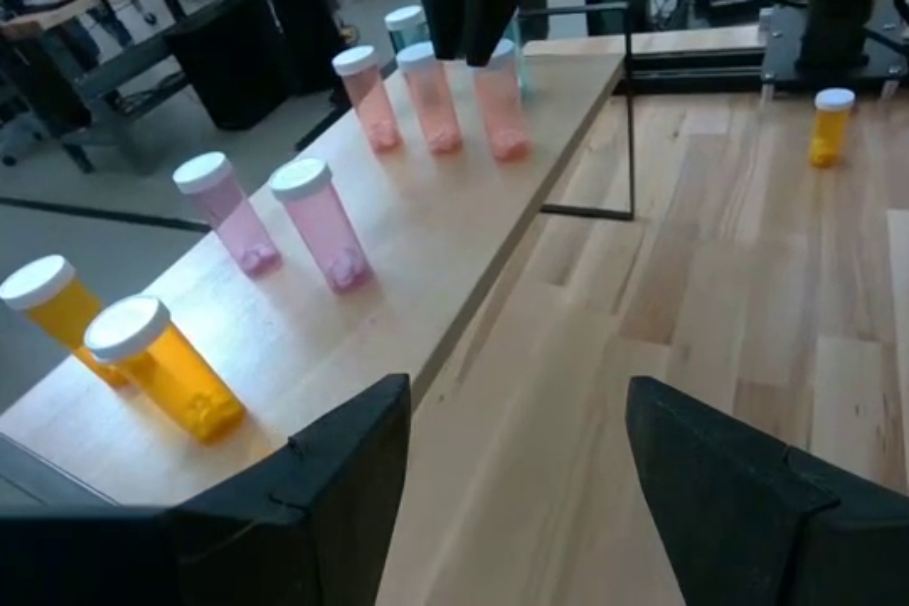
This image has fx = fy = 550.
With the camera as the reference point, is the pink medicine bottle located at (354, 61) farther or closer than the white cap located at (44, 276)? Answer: farther
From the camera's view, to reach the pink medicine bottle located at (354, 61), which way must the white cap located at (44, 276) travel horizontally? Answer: right
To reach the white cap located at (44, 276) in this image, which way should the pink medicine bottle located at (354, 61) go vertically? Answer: down
